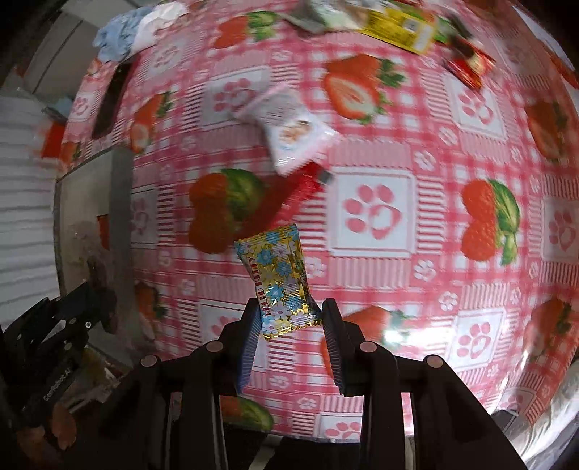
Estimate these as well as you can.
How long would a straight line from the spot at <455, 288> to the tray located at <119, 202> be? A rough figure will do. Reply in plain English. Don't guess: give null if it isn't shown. The actual distance between the spot at <455, 288> and the tray located at <119, 202> is close to 45 centimetres.
